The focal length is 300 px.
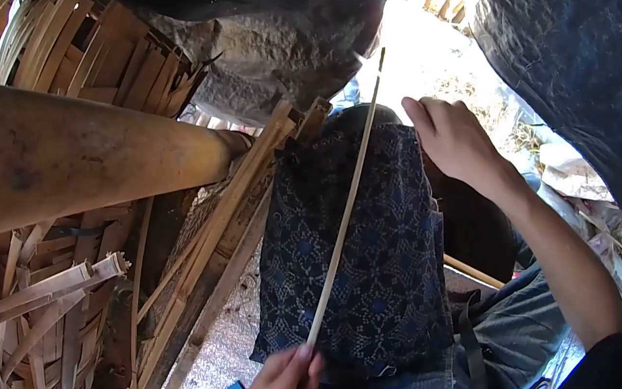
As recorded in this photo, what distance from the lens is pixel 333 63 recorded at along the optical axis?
47.4cm

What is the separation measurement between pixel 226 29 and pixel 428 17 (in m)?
0.830

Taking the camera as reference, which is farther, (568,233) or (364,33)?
(364,33)

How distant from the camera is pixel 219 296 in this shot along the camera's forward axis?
1.568 feet

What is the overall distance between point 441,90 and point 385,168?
29.08 inches

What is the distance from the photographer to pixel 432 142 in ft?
0.979

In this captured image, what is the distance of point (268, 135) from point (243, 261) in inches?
8.11

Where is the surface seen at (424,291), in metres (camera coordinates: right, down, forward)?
(0.143, 0.126, 0.347)

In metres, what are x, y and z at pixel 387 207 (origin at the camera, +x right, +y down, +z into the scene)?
(0.093, 0.017, 0.356)

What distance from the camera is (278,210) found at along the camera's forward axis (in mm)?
381

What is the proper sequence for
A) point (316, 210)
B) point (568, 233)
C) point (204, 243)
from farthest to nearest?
1. point (204, 243)
2. point (316, 210)
3. point (568, 233)

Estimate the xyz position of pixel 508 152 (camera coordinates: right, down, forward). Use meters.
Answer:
(0.764, -0.148, 0.964)

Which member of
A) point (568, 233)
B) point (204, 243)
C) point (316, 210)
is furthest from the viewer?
point (204, 243)

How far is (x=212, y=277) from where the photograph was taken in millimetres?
471

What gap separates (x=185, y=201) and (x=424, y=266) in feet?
1.349

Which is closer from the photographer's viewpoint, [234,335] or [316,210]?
[316,210]

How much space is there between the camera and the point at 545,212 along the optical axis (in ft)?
0.748

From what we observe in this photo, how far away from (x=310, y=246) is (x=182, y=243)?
0.274m

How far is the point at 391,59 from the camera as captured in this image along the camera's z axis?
3.143 ft

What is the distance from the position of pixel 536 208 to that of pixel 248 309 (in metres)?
0.459

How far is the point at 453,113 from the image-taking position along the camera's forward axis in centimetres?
28.9

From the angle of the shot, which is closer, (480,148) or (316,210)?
(480,148)

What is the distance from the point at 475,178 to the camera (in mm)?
275
